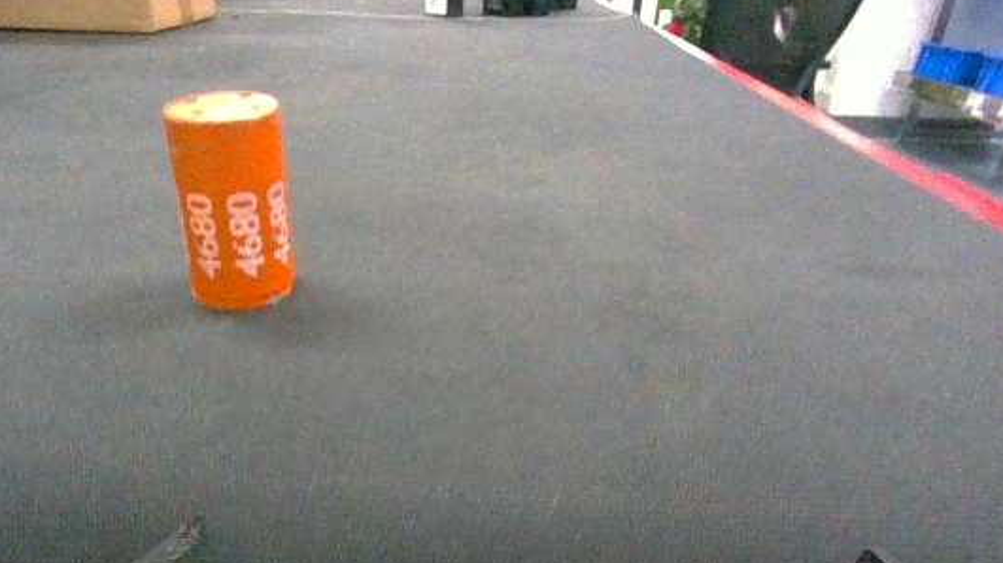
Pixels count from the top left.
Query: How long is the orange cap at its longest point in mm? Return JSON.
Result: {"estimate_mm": 87}
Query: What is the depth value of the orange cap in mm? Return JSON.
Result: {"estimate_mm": 282}
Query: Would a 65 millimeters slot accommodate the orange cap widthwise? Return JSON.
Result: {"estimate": true}
